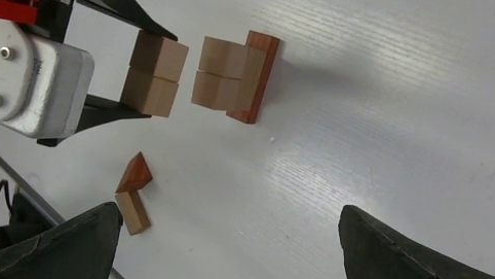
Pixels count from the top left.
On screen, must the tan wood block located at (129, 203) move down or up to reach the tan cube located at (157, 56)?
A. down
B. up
B
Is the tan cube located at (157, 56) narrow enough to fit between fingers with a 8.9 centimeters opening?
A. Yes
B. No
A
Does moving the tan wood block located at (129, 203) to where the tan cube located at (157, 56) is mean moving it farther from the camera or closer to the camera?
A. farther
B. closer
B
